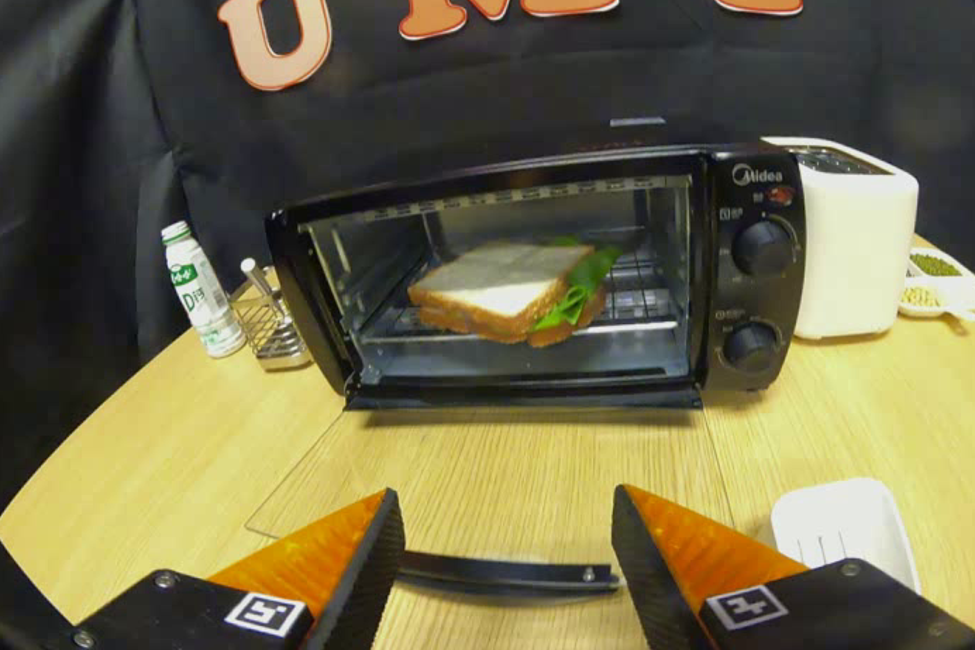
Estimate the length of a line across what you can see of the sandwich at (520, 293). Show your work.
Actual size ≈ 12.8 cm
Opposite edges: (410, 299), (605, 290)
Apparent size = √((605 − 410)² + (299 − 290)²) = 195 px
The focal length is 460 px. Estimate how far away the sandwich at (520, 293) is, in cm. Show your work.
Distance from the camera = focal length × actual size ÷ apparent size = 460 × 12.8 ÷ 195 = 30.2 cm
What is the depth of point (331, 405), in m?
0.368
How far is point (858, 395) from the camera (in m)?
0.255
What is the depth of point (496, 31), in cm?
56.7
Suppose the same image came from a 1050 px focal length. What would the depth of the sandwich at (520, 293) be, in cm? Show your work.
Distance from the camera = focal length × actual size ÷ apparent size = 1050 × 12.8 ÷ 195 = 68.9 cm
